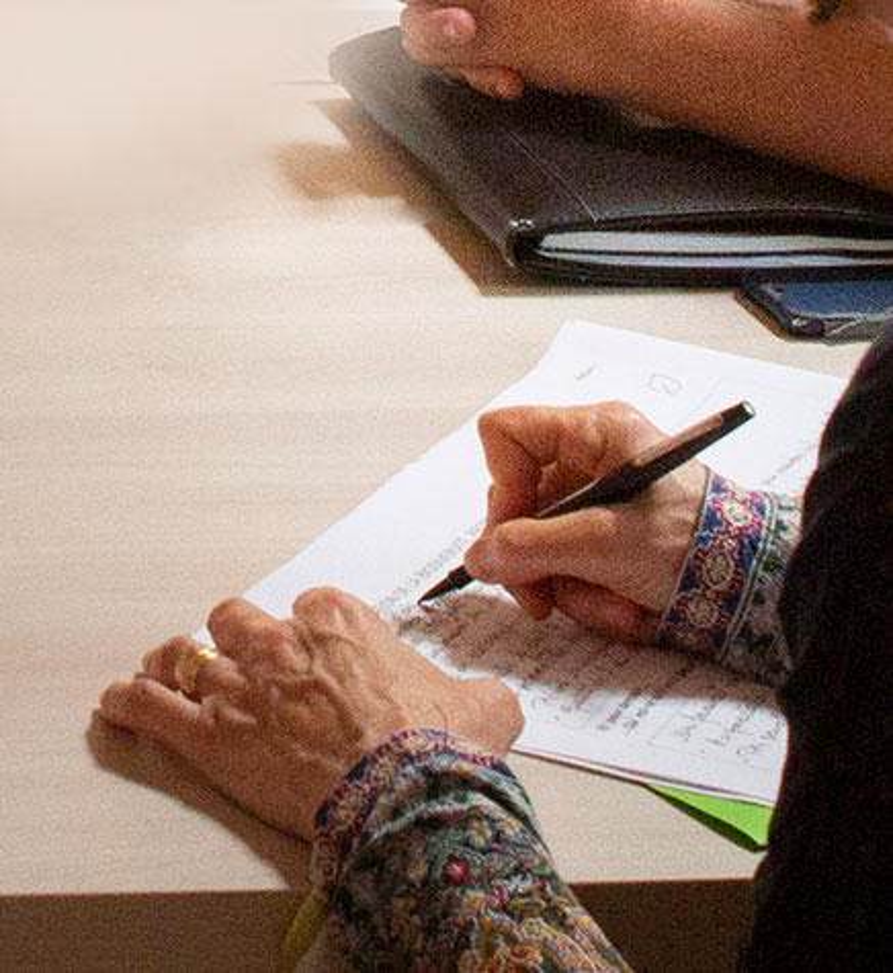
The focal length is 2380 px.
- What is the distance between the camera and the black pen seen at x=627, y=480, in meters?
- around 0.845 m
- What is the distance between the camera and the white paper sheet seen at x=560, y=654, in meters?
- around 0.833 m
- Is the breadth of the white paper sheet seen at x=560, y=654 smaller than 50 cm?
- yes
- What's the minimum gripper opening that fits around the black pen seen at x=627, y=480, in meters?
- around 0.010 m
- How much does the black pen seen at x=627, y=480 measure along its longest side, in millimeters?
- around 136 mm
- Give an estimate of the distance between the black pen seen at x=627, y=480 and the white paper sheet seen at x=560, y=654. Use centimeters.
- around 6.7 cm
